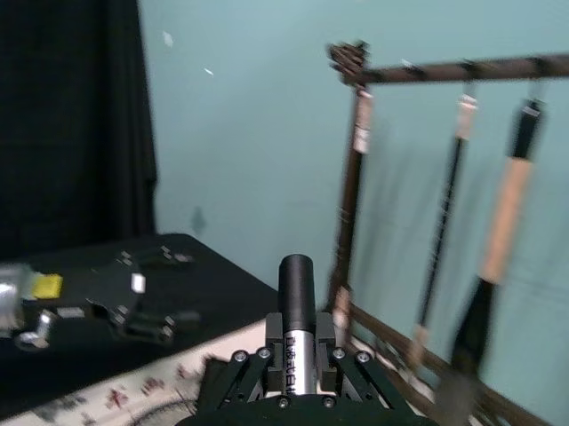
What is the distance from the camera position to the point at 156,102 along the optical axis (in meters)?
0.881

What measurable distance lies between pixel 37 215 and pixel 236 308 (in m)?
0.590

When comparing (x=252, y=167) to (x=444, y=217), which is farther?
(x=252, y=167)

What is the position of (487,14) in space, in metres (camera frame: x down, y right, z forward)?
(-0.187, 0.193, 0.326)

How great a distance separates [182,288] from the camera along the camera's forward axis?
1.944 ft

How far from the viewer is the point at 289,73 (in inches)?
20.84

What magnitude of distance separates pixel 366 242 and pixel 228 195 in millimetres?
328

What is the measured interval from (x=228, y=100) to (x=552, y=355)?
59.0cm

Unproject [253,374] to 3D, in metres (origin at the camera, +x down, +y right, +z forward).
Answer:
(0.062, -0.011, 0.132)

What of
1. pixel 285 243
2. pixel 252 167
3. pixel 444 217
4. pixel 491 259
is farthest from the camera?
pixel 252 167

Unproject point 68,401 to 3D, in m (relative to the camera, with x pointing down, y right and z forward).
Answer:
(0.193, -0.218, 0.354)

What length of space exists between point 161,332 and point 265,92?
414 millimetres

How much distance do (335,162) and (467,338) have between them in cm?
29.6

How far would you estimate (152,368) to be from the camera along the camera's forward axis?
40.5cm

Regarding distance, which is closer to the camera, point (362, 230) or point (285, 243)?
point (362, 230)

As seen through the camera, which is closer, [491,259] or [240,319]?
[491,259]

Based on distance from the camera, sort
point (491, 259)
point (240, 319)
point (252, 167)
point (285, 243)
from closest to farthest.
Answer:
point (491, 259)
point (240, 319)
point (285, 243)
point (252, 167)

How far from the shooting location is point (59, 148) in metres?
0.817

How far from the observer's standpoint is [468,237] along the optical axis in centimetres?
36.1

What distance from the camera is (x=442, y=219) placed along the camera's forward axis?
258 millimetres

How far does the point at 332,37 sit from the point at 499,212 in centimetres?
34.5

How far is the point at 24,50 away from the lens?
2.401 ft

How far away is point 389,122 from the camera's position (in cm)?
41.3
